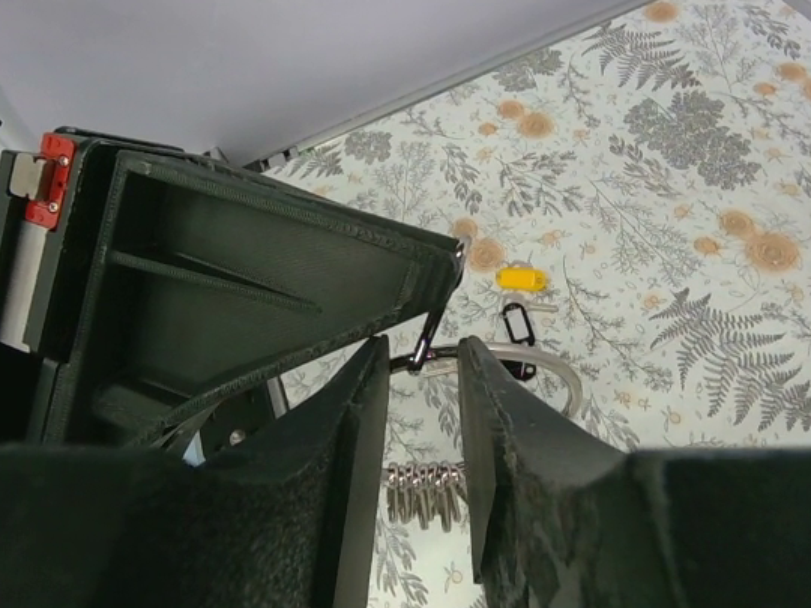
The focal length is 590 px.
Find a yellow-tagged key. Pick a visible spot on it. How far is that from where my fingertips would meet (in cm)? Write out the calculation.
Where the fingertips would meet: at (424, 347), depth ≈ 14.9 cm
Yellow-tagged key: at (509, 278), depth ≈ 57.0 cm
Forward = object depth − fingertip depth = 57.0 − 14.9 = 42.1 cm
Right of the fingertips ≈ 8.0 cm
Down from the fingertips ≈ -1.4 cm
Total distance = √(forward² + right² + down²) = √(42.1² + 8.0² + (-1.4)²) = 42.9 cm
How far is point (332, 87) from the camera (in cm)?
74.7
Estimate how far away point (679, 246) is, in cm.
55.6
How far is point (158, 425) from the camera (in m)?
0.14
